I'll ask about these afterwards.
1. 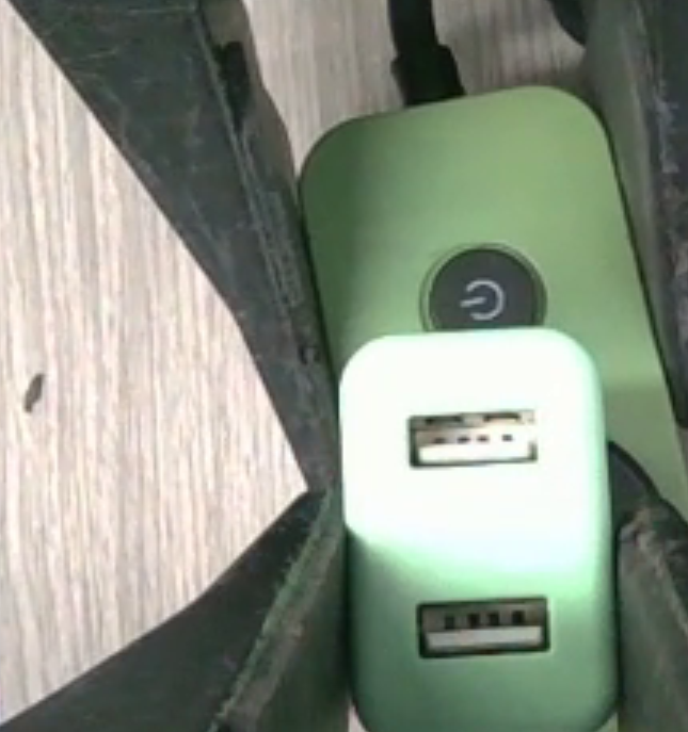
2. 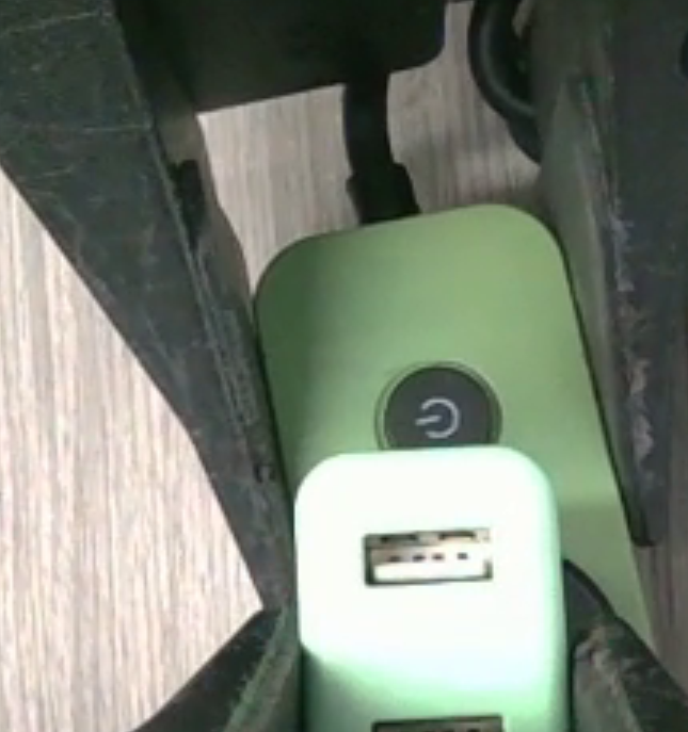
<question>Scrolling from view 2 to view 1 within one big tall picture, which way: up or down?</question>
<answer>down</answer>
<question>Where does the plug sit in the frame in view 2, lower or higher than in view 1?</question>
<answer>lower</answer>
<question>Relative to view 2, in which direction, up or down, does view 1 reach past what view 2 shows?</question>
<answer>down</answer>
